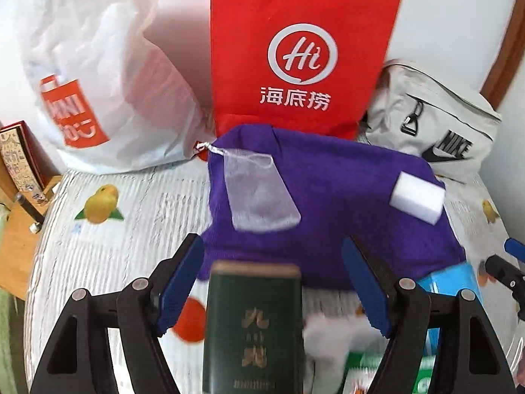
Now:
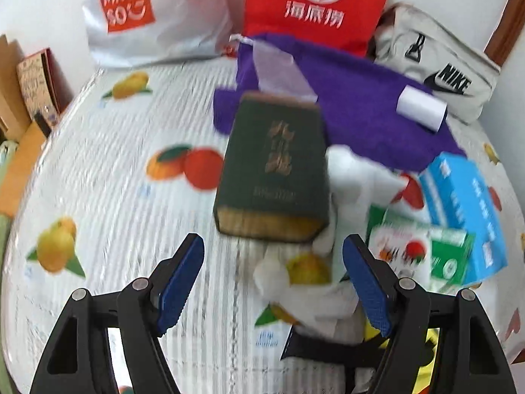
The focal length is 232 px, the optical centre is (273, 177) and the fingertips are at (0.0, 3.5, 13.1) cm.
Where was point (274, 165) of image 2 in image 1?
[250, 359]
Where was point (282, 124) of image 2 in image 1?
[256, 312]
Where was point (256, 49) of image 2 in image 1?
[228, 163]
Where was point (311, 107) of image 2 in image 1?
[288, 272]
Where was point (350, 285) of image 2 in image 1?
out of view
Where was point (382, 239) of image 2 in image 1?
[356, 381]
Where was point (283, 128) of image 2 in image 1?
[257, 316]
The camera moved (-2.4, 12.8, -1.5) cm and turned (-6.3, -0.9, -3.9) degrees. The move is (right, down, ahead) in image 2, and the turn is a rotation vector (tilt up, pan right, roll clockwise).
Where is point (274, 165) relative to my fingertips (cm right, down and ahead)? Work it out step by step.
Match in image 1: (250, 359)
Lens distortion: too large to triangulate
Estimated depth: about 16.3 cm
Right of the camera = (x - centre x) * depth / focal length = (274 - 273) * 16.3 / 232 = 0.1 cm
Down from the camera = (y - centre y) * depth / focal length = (165 - 177) * 16.3 / 232 = -0.8 cm
Offset = (right, down, depth) - fingertips = (0.1, -0.8, 16.3) - (0.0, 3.5, 13.1) = (0.1, -4.3, 3.2) cm
Would closing now pinch that exact spot? no
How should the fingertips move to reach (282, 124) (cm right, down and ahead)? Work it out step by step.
Match in image 1: (256, 312)
Lens distortion: too large to triangulate
Estimated depth: about 18.6 cm
Right of the camera = (x - centre x) * depth / focal length = (282 - 273) * 18.6 / 232 = 0.7 cm
Down from the camera = (y - centre y) * depth / focal length = (124 - 177) * 18.6 / 232 = -4.2 cm
Offset = (right, down, depth) - fingertips = (0.7, -4.2, 18.6) - (0.0, 3.5, 13.1) = (0.7, -7.7, 5.5) cm
Would closing now pinch that exact spot? no
